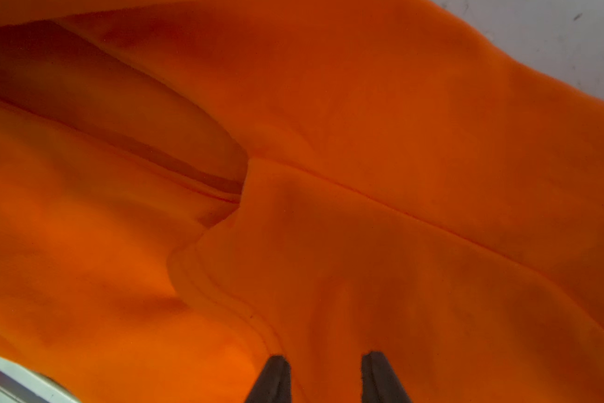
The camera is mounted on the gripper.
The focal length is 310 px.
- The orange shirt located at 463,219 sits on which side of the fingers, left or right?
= right
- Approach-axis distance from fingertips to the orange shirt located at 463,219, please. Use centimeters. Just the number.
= 5.2
